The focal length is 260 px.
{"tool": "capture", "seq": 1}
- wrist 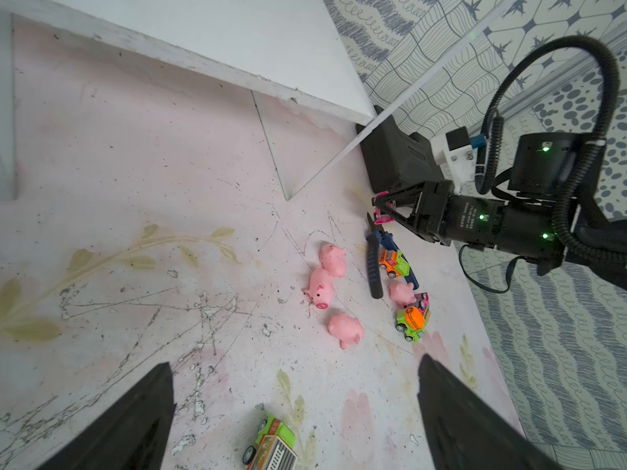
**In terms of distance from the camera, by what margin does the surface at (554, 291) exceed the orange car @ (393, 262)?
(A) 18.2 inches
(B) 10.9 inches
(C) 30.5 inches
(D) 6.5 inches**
(D) 6.5 inches

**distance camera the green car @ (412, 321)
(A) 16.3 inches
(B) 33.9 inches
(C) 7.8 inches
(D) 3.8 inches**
(A) 16.3 inches

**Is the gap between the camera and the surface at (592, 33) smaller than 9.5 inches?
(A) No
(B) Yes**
(A) No

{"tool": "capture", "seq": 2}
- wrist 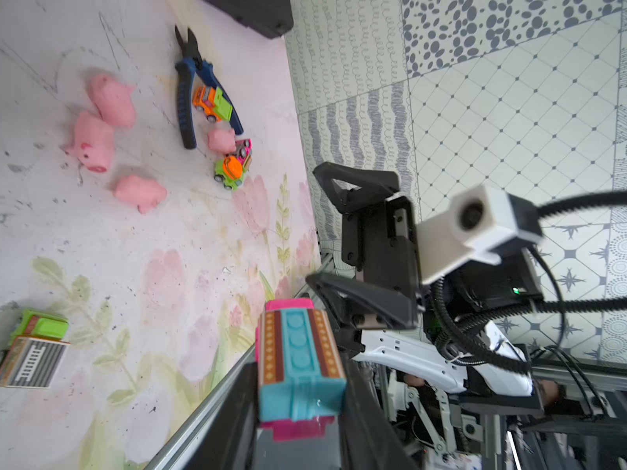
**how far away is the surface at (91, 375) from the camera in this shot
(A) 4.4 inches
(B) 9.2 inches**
(B) 9.2 inches

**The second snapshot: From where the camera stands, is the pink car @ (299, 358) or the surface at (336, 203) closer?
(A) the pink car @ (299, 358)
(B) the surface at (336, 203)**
(A) the pink car @ (299, 358)

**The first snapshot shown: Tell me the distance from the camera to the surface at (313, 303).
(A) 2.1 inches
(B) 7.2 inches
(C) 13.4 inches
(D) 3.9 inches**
(C) 13.4 inches

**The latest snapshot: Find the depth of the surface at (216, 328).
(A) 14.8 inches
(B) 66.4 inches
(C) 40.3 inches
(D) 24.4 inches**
(A) 14.8 inches

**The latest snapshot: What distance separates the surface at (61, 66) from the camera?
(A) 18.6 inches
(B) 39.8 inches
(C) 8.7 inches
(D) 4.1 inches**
(C) 8.7 inches

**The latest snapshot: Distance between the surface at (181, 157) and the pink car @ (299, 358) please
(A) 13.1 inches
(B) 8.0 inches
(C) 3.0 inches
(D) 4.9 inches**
(A) 13.1 inches

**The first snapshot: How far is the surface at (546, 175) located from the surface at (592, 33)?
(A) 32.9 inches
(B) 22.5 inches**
(B) 22.5 inches

